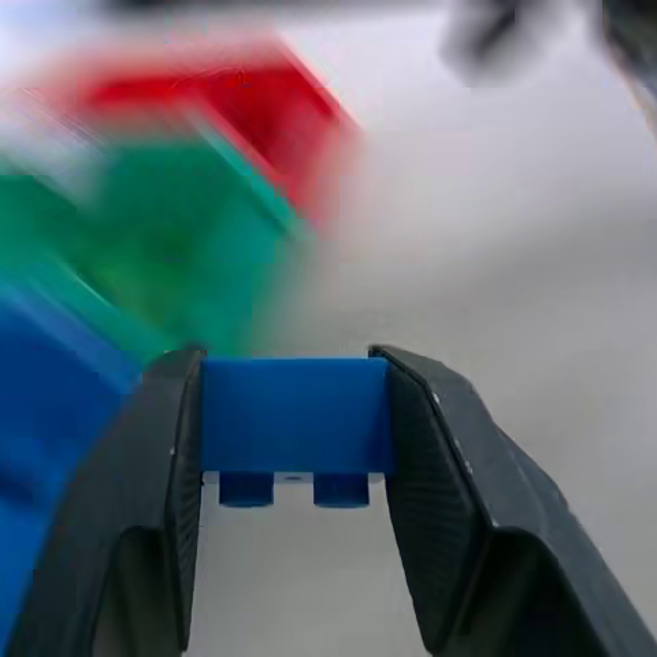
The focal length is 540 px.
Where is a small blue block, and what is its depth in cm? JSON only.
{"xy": [294, 412], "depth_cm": 9.2}
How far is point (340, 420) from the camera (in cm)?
9.2
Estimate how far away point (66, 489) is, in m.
0.06
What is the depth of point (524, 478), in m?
0.06
